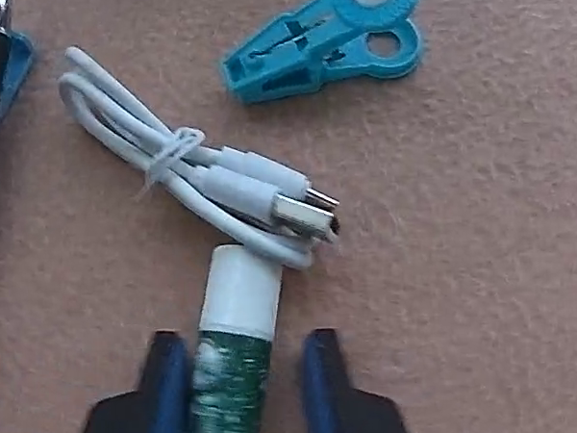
Q: In the image, to move the teal clip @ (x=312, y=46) to the white cap @ (x=241, y=293), is the direction down or up?
Options: up | down
A: down
Q: Is the white cap @ (x=241, y=293) too wide to grasp if the fingers open to 3cm?
Options: Yes | No
A: No
